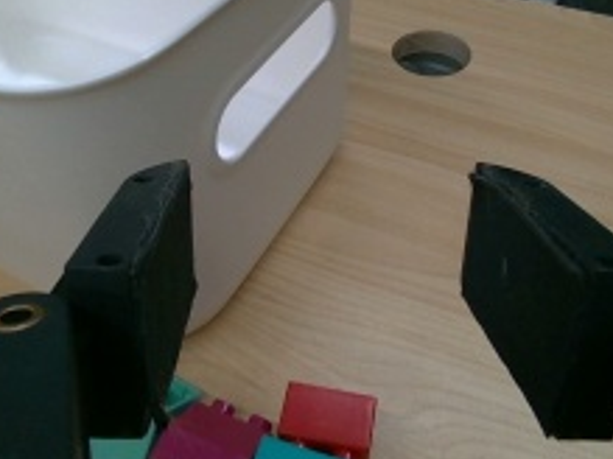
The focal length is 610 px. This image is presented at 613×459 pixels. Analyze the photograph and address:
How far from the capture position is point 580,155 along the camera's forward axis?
0.33 metres

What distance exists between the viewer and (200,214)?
206 mm

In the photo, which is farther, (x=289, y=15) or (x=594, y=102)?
(x=594, y=102)

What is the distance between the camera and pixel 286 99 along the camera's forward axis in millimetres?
230

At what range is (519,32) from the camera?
0.40m

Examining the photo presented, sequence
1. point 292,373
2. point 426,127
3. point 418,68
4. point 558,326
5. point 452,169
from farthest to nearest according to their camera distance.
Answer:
point 418,68, point 426,127, point 452,169, point 292,373, point 558,326

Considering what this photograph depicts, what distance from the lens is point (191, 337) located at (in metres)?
0.27

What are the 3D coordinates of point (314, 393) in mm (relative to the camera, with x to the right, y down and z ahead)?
(3, 57, 216)

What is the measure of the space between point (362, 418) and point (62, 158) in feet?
0.42

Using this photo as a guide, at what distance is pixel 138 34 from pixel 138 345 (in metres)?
0.34

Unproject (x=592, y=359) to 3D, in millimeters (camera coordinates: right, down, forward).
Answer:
(35, 16, 77)

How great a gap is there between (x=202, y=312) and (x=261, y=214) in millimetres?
47

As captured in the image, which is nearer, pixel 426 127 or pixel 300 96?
pixel 300 96

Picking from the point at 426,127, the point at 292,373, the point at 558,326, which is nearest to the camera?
the point at 558,326

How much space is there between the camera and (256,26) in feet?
0.60

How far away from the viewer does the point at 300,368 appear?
0.26 meters

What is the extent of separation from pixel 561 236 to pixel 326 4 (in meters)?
0.18

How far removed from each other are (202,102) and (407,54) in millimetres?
269

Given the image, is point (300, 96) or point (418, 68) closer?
point (300, 96)

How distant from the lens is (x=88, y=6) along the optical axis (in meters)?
0.38

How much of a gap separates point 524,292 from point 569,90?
31.3cm

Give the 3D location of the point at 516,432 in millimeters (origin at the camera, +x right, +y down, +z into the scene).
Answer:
(79, 77, 238)

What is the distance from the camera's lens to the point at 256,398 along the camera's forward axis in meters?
0.25
